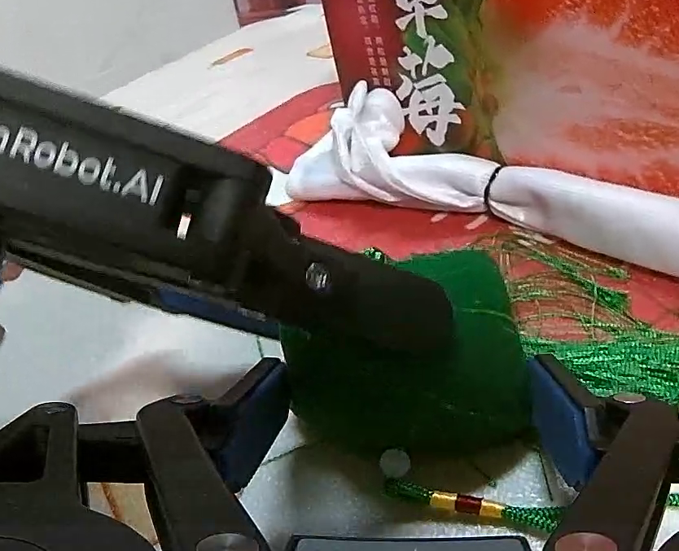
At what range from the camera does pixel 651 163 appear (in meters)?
0.197

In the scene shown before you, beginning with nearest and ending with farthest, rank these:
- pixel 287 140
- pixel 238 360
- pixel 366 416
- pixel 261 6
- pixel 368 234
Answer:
1. pixel 366 416
2. pixel 238 360
3. pixel 368 234
4. pixel 287 140
5. pixel 261 6

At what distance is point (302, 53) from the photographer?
52.5 cm

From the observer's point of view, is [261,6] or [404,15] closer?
[404,15]

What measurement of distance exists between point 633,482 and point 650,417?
2.0 cm

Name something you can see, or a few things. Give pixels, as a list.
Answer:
- pouch [411,351]

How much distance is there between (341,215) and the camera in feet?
0.925

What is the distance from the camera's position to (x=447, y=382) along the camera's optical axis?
129mm

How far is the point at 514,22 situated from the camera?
8.08 inches

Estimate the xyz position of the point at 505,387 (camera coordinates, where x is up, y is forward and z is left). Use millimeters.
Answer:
(-25, 129, -36)

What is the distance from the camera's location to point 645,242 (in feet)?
0.634

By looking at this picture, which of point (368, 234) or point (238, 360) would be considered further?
point (368, 234)

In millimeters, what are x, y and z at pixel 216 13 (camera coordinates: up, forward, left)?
(559, 1216, 279)

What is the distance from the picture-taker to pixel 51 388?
23.2cm

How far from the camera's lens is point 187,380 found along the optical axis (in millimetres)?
219

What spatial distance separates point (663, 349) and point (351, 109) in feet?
0.568

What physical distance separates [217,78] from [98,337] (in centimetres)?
33.8
